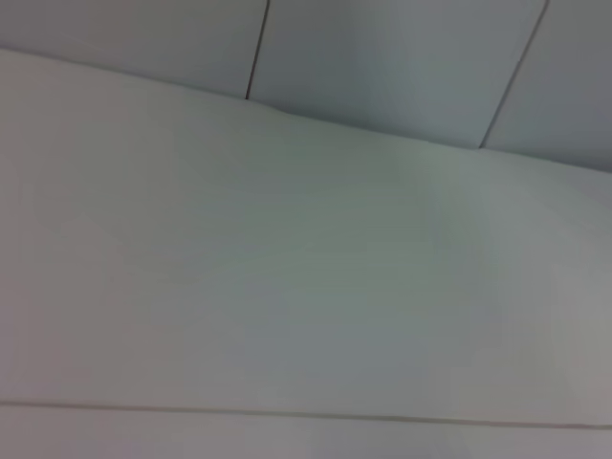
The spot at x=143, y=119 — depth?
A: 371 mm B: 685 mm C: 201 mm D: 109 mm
B: 685 mm
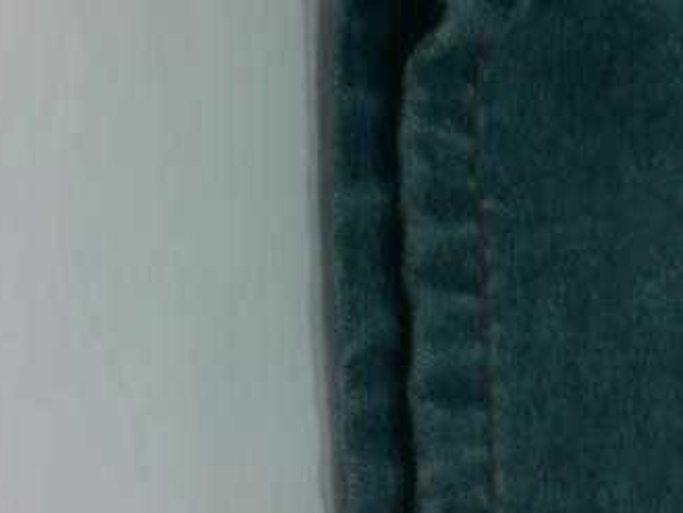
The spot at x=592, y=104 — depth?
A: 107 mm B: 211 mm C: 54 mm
B: 211 mm
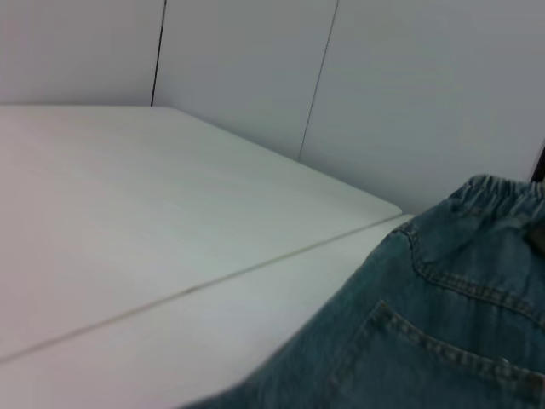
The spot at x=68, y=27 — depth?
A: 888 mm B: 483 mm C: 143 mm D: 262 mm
A: 888 mm
